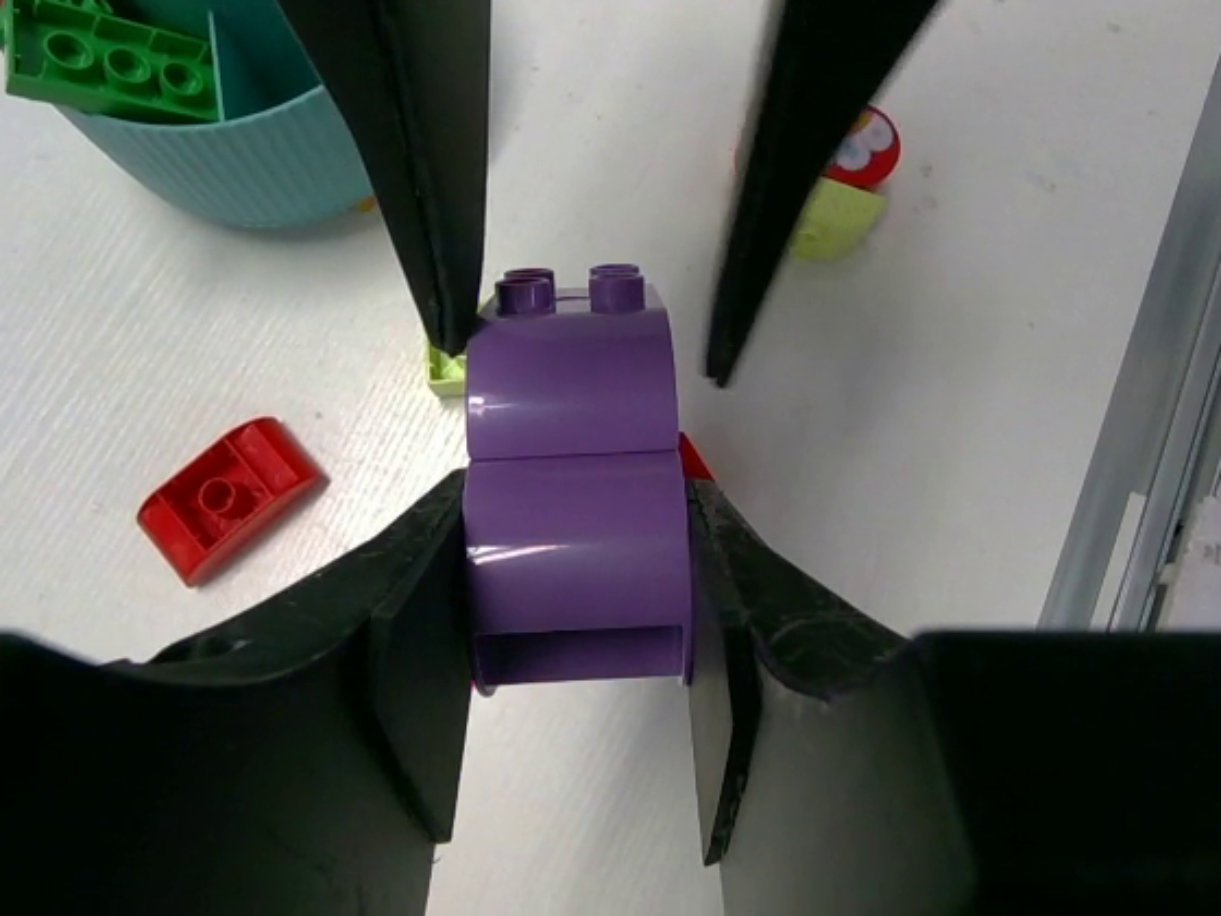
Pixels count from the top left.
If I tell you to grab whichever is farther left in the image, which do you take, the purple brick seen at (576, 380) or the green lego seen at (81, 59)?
The green lego
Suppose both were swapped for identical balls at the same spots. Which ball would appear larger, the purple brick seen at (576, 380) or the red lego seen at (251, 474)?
The purple brick
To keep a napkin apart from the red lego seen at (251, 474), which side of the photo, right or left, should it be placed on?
Right
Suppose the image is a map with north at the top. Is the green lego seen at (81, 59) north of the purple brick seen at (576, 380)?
Yes
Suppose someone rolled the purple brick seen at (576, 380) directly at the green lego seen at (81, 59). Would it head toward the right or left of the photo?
Left
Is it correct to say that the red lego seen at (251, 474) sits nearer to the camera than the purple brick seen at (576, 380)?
No
